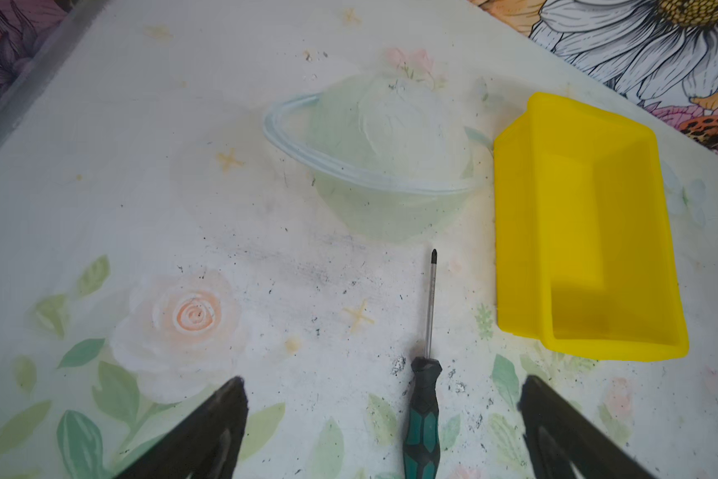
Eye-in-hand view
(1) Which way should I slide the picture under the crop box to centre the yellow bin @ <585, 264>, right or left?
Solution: left
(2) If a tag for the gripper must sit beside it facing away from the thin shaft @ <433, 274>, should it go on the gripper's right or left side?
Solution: left
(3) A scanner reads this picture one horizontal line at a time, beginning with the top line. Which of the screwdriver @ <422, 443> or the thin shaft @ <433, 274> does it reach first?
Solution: the thin shaft
